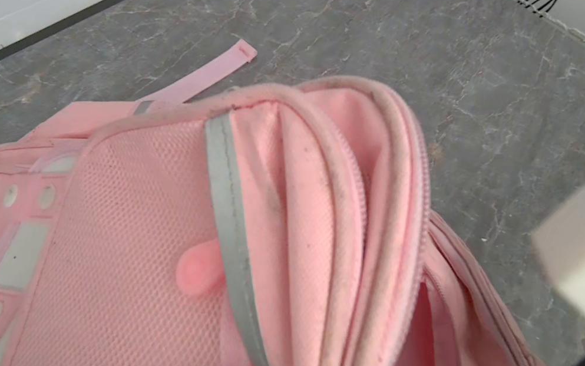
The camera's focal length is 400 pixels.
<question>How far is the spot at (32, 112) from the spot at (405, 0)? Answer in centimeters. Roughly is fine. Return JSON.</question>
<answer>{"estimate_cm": 42}</answer>
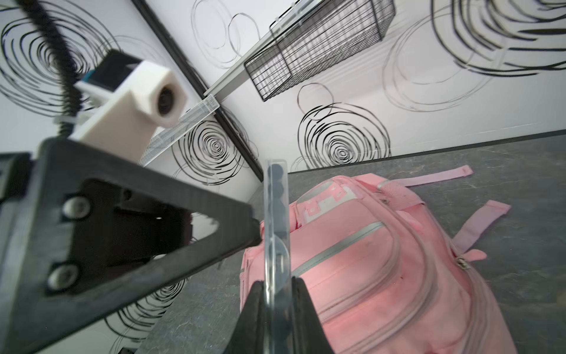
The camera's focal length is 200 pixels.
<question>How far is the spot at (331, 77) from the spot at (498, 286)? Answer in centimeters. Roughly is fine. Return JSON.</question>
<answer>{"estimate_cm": 51}</answer>
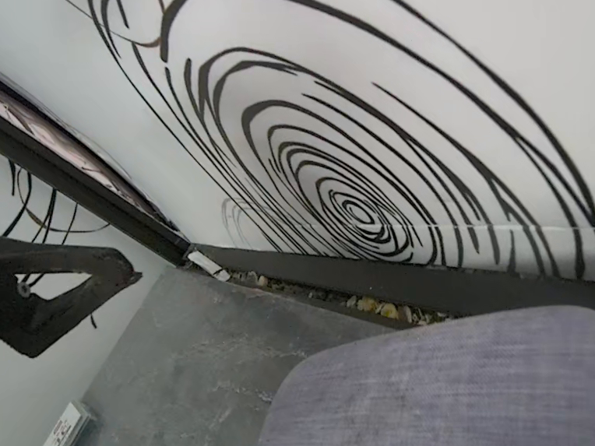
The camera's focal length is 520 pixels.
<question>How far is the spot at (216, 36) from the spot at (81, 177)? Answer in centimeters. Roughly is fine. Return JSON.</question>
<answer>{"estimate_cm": 46}</answer>
